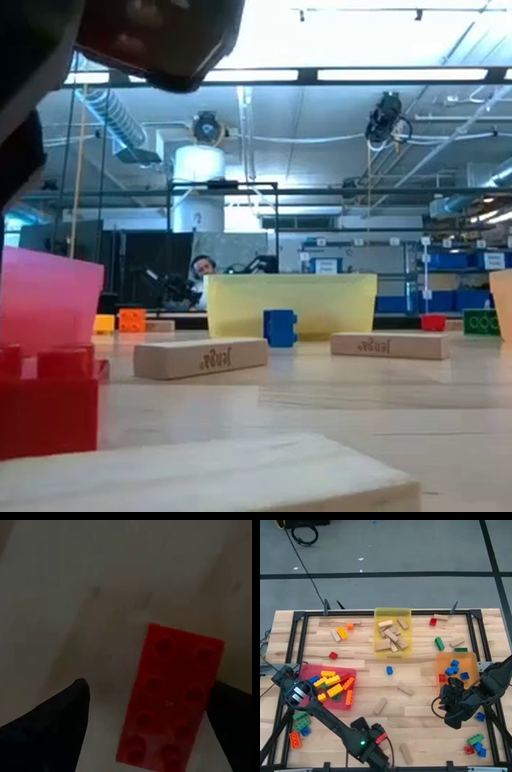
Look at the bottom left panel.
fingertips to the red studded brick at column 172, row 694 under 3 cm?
Yes
